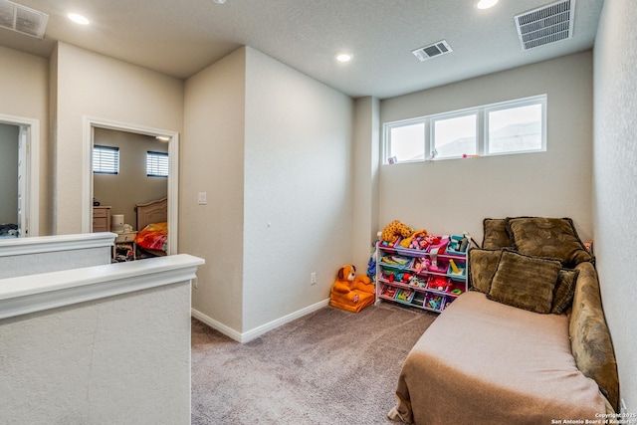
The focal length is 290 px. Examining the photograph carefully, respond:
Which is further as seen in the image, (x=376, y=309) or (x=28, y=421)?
(x=376, y=309)

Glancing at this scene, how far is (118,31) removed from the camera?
95.6 inches

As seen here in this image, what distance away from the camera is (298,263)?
320 cm

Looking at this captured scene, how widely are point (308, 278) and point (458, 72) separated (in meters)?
2.80

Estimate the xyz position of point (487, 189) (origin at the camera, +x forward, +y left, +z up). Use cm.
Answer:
(322, -187, 25)

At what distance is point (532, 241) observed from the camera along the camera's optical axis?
270 centimetres

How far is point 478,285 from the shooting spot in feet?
9.11

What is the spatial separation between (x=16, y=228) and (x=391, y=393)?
17.4 ft

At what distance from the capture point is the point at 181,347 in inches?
46.9

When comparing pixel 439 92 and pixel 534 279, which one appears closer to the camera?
pixel 534 279

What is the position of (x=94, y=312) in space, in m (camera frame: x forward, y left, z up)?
(0.98, 0.76, -0.34)

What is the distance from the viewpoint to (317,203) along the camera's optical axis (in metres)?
3.41

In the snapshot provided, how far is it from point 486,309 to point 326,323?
1.50 metres

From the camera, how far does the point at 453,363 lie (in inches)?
61.4

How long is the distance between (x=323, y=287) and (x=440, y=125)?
8.09 ft

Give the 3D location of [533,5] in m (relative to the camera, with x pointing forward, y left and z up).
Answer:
(2.06, -1.53, 1.47)

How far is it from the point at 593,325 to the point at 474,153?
7.32ft

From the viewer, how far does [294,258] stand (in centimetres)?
315

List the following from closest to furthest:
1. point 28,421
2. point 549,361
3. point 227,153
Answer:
point 28,421 < point 549,361 < point 227,153

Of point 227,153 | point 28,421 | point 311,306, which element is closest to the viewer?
point 28,421

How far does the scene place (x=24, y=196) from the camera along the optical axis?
9.14ft

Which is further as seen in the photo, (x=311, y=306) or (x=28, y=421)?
(x=311, y=306)

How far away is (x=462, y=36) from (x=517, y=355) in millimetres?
2440
